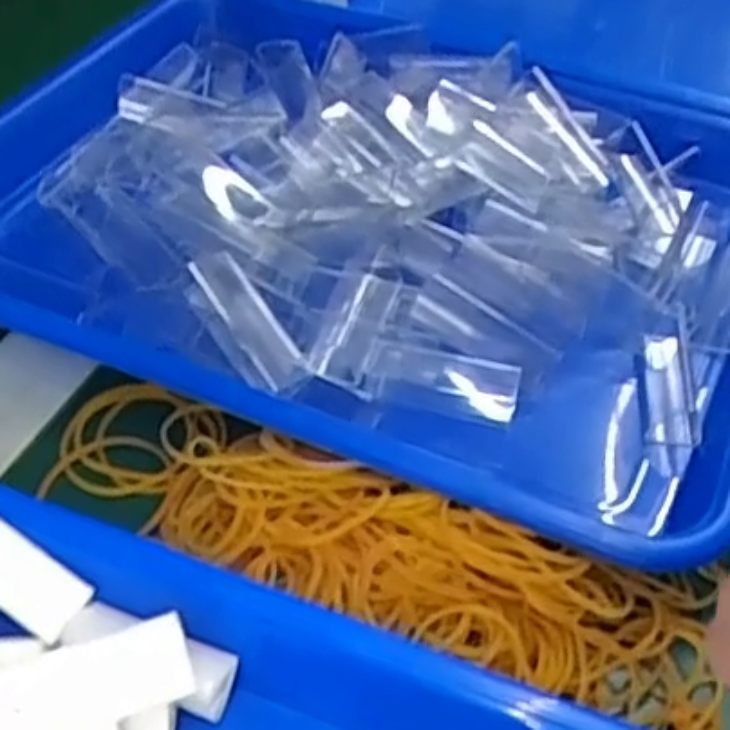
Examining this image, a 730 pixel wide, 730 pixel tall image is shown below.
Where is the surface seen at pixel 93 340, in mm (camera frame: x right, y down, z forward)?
(-90, -8, 359)

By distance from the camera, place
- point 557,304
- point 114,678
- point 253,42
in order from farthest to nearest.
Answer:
point 253,42
point 557,304
point 114,678

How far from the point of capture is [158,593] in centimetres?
29.3

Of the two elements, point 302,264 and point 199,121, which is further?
point 199,121

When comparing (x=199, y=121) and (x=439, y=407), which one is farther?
(x=199, y=121)

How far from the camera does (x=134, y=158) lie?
1.467 feet

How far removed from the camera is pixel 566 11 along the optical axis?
0.648m

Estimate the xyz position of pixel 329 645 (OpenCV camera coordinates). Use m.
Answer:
(-0.009, 0.074, 0.280)

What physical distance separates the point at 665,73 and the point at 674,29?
0.106ft

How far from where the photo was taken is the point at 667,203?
0.434 metres

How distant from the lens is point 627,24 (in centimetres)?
66.3

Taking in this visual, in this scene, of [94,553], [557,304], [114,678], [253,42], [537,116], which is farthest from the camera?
[253,42]

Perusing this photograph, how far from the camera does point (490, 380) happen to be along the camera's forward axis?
14.54 inches

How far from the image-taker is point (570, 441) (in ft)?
1.247

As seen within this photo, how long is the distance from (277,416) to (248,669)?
8.2 centimetres

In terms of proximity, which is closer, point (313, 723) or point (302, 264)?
point (313, 723)

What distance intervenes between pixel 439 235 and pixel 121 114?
148mm

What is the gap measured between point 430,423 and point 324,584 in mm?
88

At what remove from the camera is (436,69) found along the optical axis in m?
0.476

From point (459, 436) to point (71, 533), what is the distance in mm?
137

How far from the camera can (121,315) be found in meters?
0.372

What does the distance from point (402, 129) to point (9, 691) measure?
25.9 centimetres

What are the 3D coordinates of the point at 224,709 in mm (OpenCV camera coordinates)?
(-38, 92, 287)
